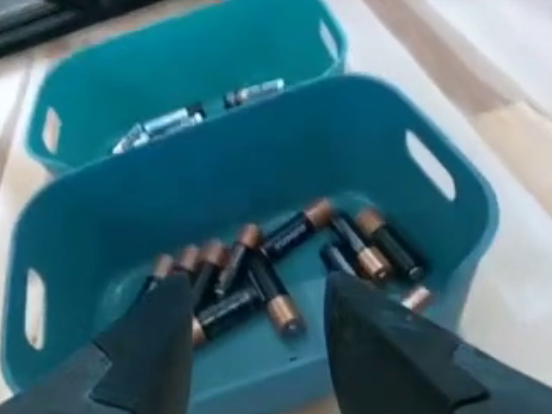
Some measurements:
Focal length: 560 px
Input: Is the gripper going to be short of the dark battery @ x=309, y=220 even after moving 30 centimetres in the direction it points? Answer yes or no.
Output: No.
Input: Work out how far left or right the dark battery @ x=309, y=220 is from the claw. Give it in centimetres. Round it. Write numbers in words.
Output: Right by five centimetres.
